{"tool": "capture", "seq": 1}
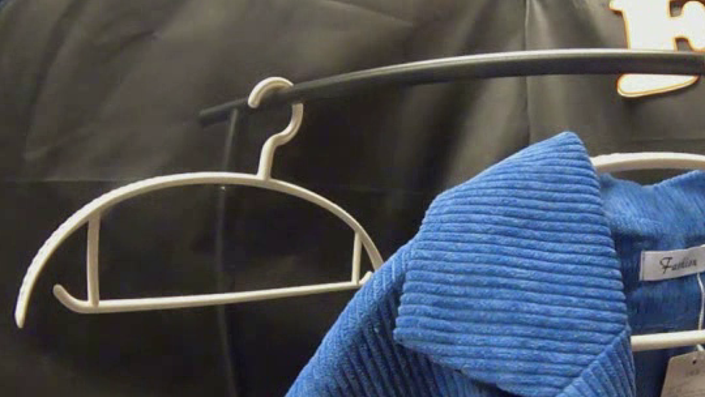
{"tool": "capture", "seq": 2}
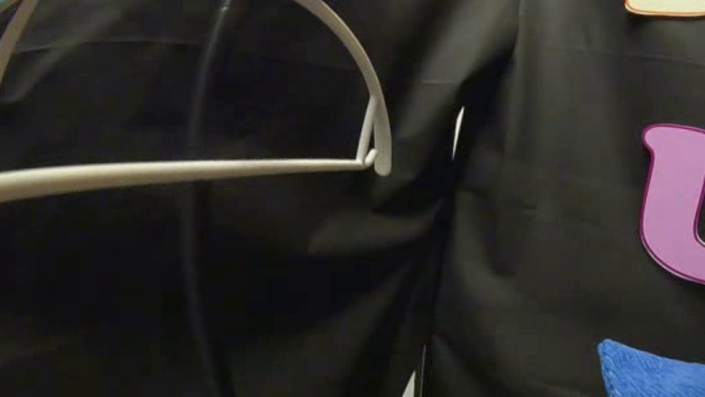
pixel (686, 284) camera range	496 mm
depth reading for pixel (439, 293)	807 mm
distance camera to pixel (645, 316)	543 mm
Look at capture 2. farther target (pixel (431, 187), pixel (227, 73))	Pixel (431, 187)
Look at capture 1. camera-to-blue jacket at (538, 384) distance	86 mm
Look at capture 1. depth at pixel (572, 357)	86 mm
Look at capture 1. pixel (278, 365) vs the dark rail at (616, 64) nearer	The dark rail at (616, 64)
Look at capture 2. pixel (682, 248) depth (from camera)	508 mm
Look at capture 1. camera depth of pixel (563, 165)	115 mm
